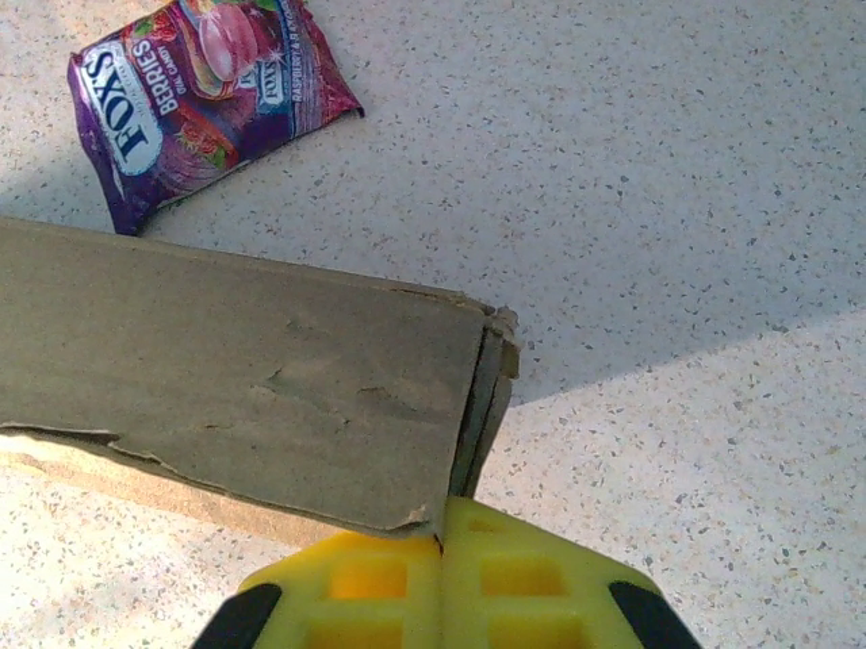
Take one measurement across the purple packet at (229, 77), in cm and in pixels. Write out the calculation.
Real size ≈ 16.1 cm
Edge pixels: (87, 153), (318, 30)
Size in the image = √((318 - 87)² + (153 - 30)²) = 262 px
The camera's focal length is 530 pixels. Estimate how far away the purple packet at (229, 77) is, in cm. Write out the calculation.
Depth = focal length × real size / size in the image = 530 × 16.1 / 262 = 32.6 cm
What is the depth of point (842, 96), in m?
0.283
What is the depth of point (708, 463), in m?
0.244
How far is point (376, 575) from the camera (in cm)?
7.2
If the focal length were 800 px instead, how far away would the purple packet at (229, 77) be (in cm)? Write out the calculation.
Depth = focal length × real size / size in the image = 800 × 16.1 / 262 = 49.2 cm
